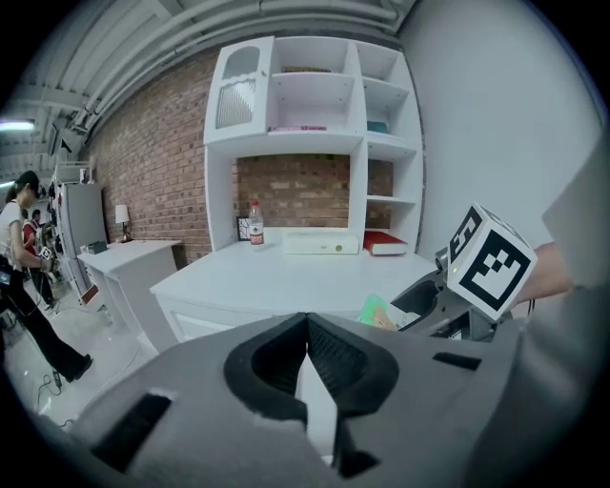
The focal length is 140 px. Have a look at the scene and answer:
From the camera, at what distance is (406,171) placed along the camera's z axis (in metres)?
0.602

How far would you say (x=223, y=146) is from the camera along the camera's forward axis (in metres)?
0.558

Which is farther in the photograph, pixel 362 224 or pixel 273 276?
pixel 362 224

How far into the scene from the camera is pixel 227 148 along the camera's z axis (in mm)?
586

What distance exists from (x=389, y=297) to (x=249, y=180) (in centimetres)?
93.3

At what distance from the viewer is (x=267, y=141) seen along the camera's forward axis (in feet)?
1.859

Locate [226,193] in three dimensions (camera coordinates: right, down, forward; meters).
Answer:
(-0.437, -0.280, 0.730)

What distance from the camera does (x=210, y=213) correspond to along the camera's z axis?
598 millimetres

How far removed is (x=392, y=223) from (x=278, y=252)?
673mm

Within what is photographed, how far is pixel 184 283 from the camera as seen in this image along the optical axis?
0.361m

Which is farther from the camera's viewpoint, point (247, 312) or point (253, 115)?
point (253, 115)

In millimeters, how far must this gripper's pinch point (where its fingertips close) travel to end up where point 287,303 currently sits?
220

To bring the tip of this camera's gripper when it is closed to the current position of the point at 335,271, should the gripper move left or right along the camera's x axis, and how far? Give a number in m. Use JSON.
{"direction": "right", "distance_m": 0.097}

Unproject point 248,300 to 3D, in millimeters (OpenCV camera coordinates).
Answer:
(-131, 137, 314)

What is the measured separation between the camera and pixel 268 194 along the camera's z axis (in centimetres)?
86.3

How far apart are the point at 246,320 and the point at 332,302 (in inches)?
8.11

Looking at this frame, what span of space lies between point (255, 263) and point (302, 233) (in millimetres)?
291

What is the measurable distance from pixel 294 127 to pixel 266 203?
481 millimetres

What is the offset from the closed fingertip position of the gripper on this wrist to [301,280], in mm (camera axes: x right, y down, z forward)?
(-15, 57, 297)

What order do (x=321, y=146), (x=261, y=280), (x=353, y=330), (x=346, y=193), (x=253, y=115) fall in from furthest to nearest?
(x=346, y=193) > (x=321, y=146) > (x=253, y=115) > (x=261, y=280) > (x=353, y=330)

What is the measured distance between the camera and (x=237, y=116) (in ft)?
1.549

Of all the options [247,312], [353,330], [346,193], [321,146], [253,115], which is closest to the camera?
[353,330]

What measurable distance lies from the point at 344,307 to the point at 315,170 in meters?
0.784

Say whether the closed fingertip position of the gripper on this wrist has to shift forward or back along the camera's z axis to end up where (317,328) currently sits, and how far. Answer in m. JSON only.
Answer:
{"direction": "back", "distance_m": 0.021}

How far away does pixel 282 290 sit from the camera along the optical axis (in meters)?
0.360

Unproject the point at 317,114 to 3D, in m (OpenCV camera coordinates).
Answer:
(0.080, -0.739, 0.667)
